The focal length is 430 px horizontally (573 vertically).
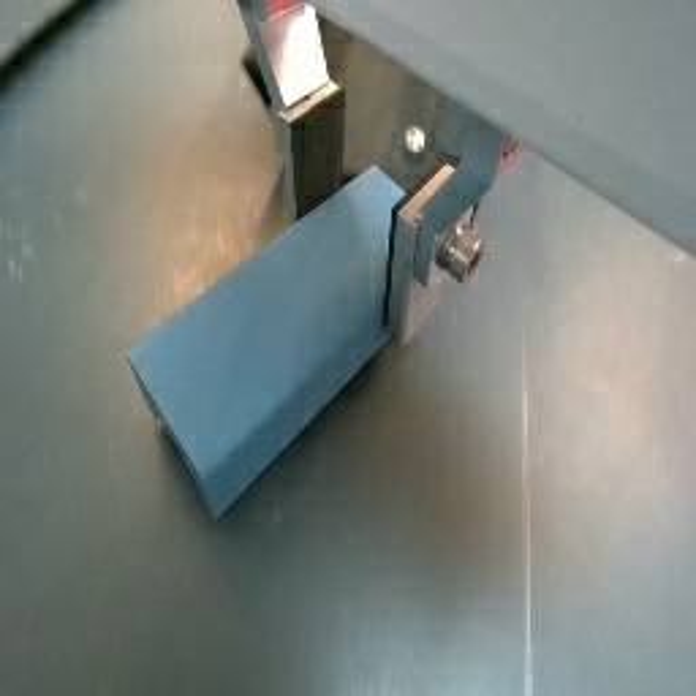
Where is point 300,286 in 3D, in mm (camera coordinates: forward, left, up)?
(128, 12, 14)

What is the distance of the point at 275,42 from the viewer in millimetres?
119

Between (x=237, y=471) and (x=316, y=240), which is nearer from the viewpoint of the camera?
(x=237, y=471)

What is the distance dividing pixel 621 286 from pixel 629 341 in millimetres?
23

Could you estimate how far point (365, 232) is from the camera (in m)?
0.140

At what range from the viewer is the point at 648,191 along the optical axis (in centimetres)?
5.3

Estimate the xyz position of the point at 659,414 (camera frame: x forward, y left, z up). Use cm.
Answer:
(15.6, -11.9, -1.9)

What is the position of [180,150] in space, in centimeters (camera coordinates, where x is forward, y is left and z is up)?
(19.5, 7.4, 6.9)

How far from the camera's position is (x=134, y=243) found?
168mm

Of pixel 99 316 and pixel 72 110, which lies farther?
pixel 72 110

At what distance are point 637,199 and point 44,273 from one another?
0.181 metres

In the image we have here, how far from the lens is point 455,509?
132 mm

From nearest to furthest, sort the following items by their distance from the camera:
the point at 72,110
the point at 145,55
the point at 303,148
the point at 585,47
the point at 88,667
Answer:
the point at 585,47, the point at 88,667, the point at 303,148, the point at 72,110, the point at 145,55

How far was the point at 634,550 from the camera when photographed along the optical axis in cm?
13.2

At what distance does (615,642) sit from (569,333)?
85 mm

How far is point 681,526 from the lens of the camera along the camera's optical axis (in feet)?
0.451

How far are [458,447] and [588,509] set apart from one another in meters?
0.044

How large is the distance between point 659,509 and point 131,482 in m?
0.169

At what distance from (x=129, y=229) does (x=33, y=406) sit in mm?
63

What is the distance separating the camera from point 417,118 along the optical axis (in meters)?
0.214

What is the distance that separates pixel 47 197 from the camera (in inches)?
6.86

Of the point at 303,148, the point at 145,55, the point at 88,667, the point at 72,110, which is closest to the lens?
the point at 88,667

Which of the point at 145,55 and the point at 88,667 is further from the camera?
the point at 145,55
